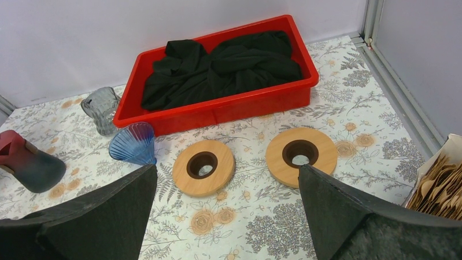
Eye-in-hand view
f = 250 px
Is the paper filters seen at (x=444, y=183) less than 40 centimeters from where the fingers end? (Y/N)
Y

